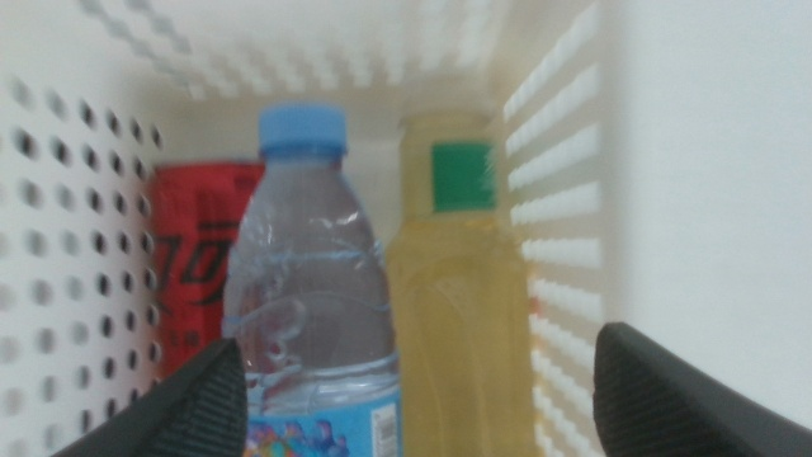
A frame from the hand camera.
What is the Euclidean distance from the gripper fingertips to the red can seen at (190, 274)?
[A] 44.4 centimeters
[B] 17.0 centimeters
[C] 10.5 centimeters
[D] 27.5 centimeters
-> [B]
